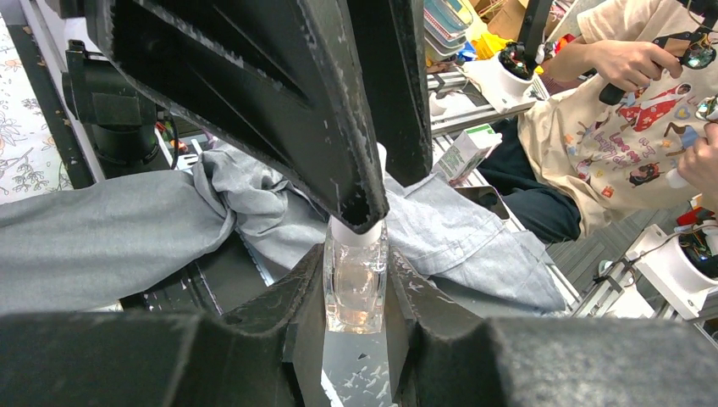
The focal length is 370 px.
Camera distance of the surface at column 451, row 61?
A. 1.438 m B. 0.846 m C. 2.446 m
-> C
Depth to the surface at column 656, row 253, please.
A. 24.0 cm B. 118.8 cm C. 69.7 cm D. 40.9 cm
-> C
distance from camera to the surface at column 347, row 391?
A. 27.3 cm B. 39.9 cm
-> B
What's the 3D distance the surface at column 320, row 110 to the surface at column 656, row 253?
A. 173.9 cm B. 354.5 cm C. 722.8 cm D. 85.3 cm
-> D
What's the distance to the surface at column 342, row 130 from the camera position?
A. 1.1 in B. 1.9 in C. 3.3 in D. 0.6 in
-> C
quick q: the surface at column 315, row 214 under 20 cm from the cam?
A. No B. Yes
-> A
